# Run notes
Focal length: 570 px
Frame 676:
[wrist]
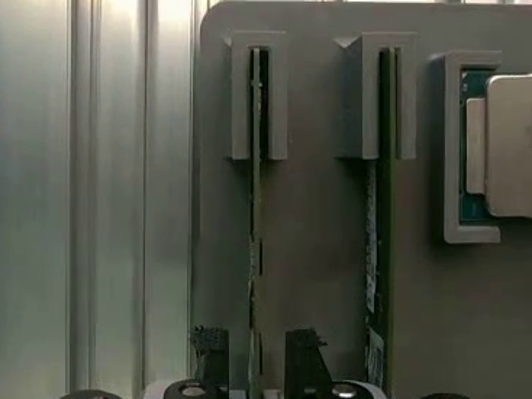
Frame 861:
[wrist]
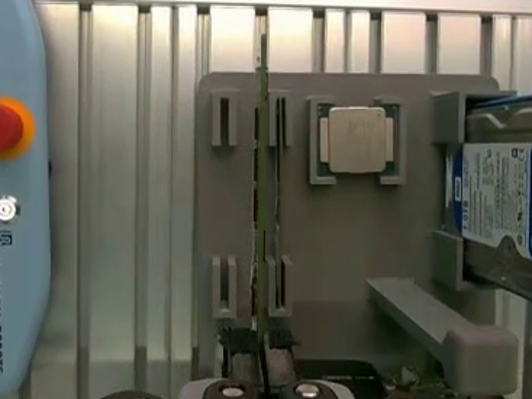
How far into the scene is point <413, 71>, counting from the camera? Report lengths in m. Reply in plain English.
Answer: It's roughly 0.400 m from the lens.
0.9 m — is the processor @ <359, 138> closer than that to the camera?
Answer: Yes.
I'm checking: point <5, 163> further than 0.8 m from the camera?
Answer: No.
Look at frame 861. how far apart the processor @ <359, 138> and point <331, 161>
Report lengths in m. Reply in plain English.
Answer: ~0.024 m
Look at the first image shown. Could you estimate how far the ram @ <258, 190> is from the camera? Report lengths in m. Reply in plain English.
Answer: 0.160 m.
